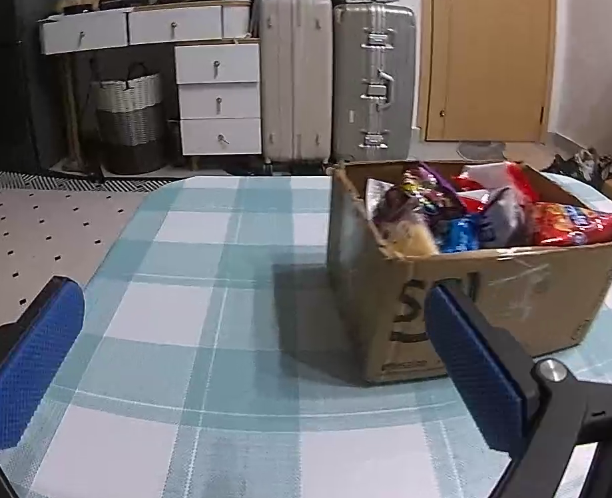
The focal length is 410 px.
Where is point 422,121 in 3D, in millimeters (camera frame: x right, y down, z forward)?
(829, -857, 2705)

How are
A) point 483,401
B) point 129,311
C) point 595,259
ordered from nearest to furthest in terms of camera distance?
point 483,401 < point 595,259 < point 129,311

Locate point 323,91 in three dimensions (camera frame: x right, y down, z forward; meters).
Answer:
(0.090, -0.731, 1.832)

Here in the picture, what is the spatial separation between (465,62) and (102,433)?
297.0 cm

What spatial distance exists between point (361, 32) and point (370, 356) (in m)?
1.770

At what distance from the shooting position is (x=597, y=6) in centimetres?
203.2

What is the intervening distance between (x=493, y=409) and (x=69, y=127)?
2.314m

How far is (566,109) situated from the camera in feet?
8.932

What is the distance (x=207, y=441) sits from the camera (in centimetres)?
24.5

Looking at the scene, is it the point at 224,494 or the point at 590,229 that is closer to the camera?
the point at 224,494

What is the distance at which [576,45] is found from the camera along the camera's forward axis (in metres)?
2.412

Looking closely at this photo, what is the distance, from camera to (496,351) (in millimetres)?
81

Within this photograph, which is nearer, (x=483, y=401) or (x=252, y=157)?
(x=483, y=401)

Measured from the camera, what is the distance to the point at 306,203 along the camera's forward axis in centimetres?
57.2

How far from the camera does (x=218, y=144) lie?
1.920 metres

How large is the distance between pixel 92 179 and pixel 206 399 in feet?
6.392

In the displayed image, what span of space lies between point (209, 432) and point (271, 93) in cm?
178.1

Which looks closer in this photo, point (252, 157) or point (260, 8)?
point (260, 8)

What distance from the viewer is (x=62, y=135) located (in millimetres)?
1959

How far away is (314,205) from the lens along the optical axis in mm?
568

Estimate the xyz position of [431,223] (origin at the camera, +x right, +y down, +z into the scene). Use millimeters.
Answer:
(101, -18, 323)

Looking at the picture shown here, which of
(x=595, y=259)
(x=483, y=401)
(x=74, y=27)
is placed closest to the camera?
(x=483, y=401)

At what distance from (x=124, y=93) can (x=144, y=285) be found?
5.571 ft
